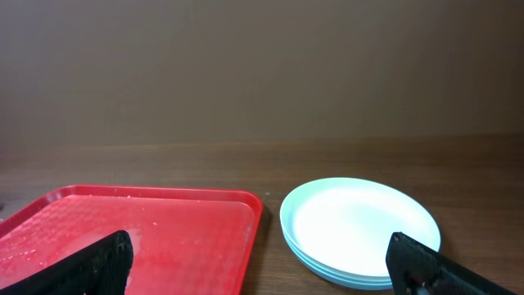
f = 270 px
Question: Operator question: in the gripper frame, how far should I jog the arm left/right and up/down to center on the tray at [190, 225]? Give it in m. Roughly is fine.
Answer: left 0.10; down 0.19

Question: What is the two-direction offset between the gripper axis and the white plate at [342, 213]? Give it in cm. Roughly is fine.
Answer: right 11; down 17

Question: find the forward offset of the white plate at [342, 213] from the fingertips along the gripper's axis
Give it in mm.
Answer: 226

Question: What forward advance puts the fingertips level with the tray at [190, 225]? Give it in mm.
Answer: 229

